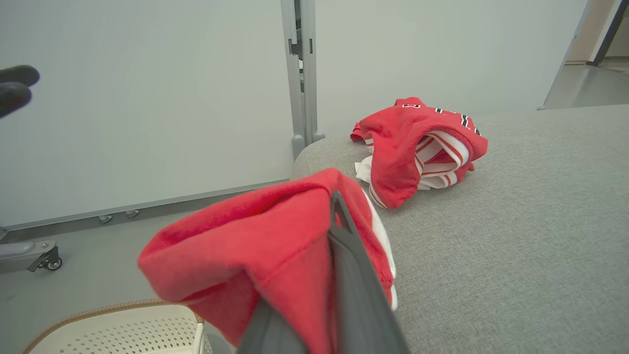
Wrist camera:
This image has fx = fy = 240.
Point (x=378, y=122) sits 0.32 meters from the camera.
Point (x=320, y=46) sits 0.64 meters from the camera.
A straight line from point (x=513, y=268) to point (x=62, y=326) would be 0.65 meters long.
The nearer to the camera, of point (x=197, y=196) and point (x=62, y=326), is point (x=62, y=326).
